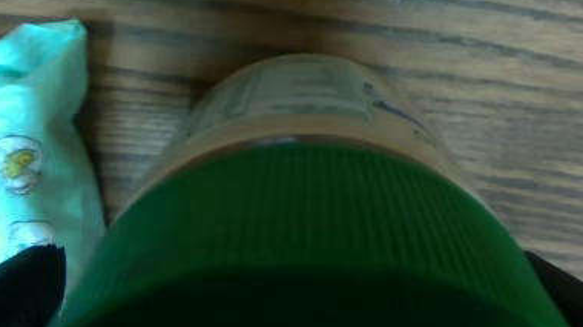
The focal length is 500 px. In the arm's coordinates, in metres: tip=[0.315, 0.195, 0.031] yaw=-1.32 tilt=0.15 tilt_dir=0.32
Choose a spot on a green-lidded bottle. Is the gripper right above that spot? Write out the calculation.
Green-lidded bottle: pixel (279, 174)
Spot straight below the gripper: (286, 186)
Gap right in the picture ≈ 0.000 m
Gap up in the picture ≈ 0.031 m
Picture right, in the arm's axes = (cos(yaw), sin(yaw)) = (cos(-1.32), sin(-1.32)) = (0.248, -0.969)
Picture up, in the arm's axes = (-sin(yaw), cos(yaw)) = (0.969, 0.248)
Move = gap right · picture right + gap up · picture up = 0.000 · (0.248, -0.969) + 0.031 · (0.969, 0.248) = (0.030, 0.008) m
New position = tip + move = (0.315, 0.195) + (0.030, 0.008) = (0.345, 0.203) m
Distance to move = √(0.030² + 0.008²) = 0.031 m
Lined up (within 0.02 m)? 0.031 ≥ 0.02, so no
